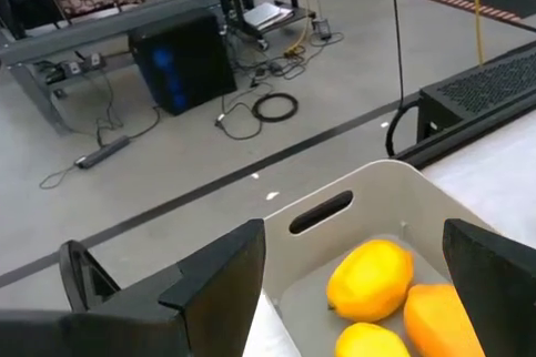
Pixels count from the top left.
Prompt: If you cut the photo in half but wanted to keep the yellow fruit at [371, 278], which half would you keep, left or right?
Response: Right

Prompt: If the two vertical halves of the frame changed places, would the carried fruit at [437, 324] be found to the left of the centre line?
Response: Yes

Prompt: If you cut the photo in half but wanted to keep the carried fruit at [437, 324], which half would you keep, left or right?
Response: Right

